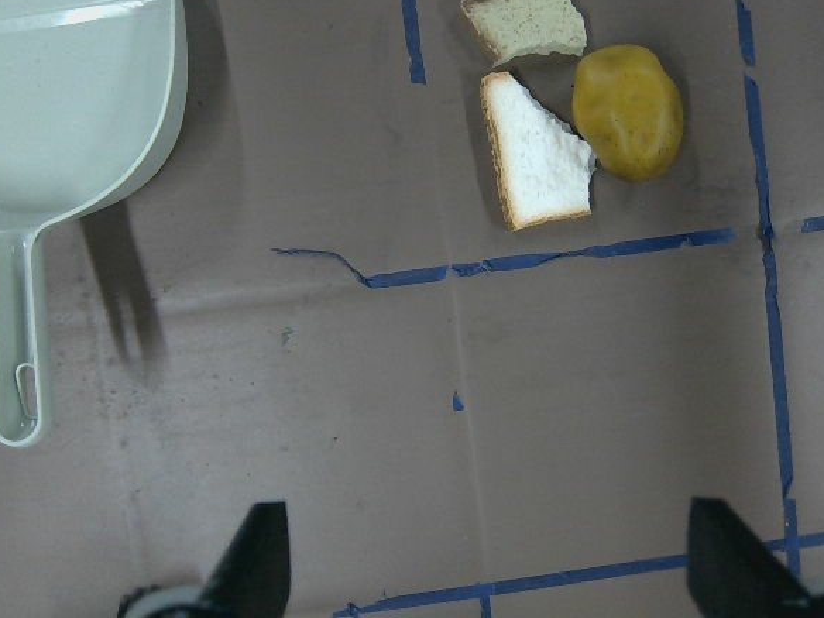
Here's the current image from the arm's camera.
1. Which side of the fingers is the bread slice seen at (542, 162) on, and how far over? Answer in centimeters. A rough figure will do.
6cm right
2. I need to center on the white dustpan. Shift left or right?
Left
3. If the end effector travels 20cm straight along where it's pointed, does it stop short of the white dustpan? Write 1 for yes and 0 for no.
1
